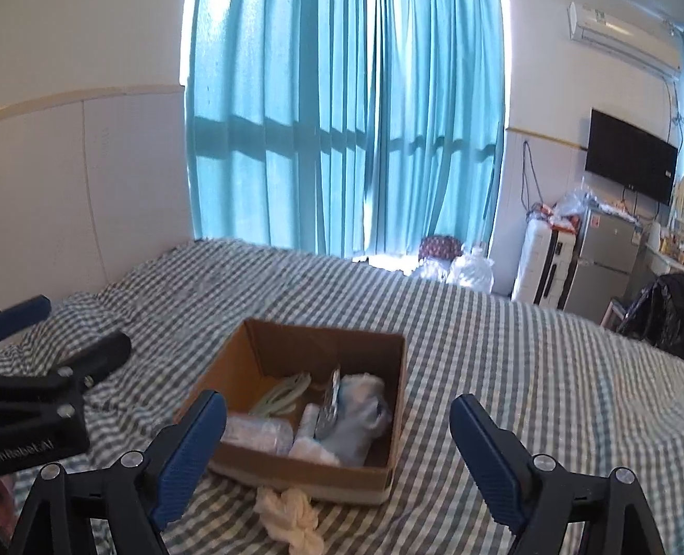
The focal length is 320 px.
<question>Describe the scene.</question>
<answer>A bedroom is seen from behind a gripper, with a checked cloth spread over the bed and an open box of assorted items on it. Sunlight comes through teal curtains at the back. A wall-mounted screen, an air conditioner and a small fridge are on the right.</answer>
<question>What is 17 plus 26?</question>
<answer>17 plus 26 is 43.</answer>
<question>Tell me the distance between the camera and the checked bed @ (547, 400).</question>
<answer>Around 0.376m</answer>
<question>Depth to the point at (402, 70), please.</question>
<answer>Around 1.831m</answer>
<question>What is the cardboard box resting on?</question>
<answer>The checked bed cover</answer>
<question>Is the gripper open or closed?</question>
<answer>The gripper is open.</answer>
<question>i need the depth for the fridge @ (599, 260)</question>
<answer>Around 1.415m</answer>
